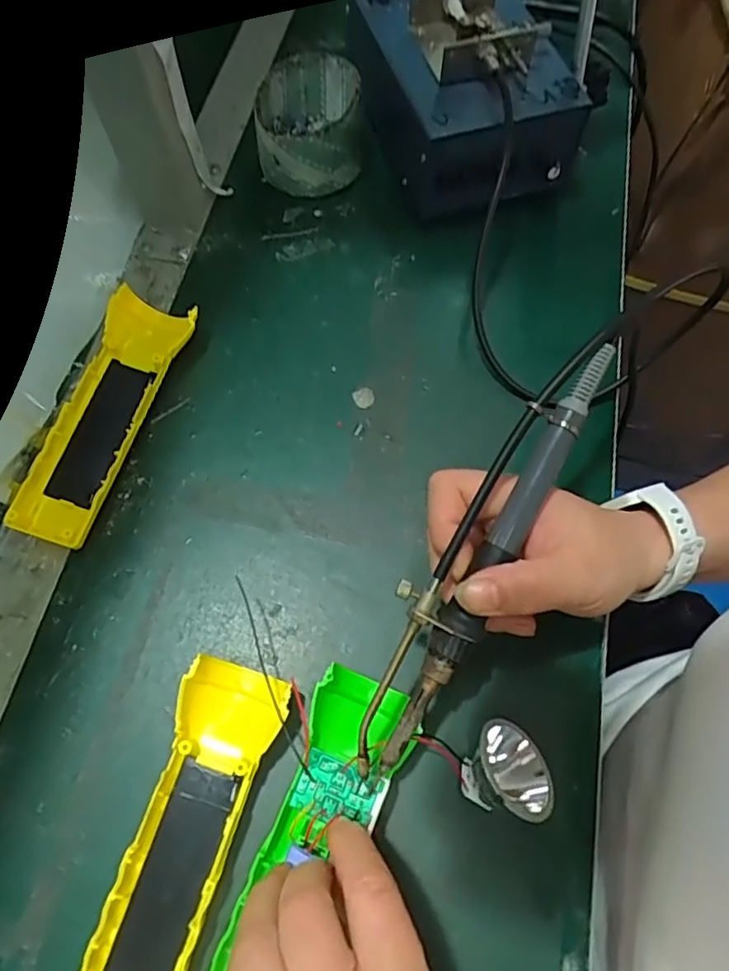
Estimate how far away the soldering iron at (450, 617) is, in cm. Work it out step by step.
Edges: (599, 346), (373, 786)
Physical size across the line of sight ≈ 21.6 cm
Size in pixels = √((599 - 373)² + (786 - 346)²) = 495 px
Focal length ≈ 600 px
Distance from the camera = focal length × physical size / size in pixels = 600 × 21.6 / 495 = 26.2 cm
